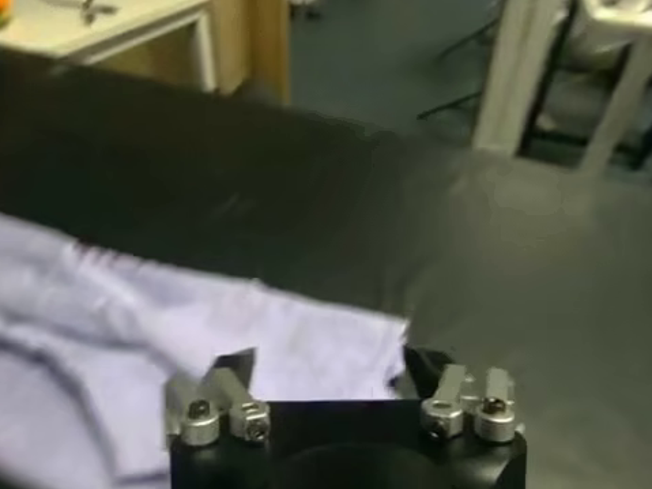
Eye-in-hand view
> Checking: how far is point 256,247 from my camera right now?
43.9 centimetres
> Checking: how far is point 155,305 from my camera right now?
36.2 centimetres
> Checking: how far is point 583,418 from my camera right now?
31.5 centimetres
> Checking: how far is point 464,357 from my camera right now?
35.0 centimetres
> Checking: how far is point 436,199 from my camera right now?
50.9 centimetres
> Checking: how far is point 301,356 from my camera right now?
33.8 centimetres
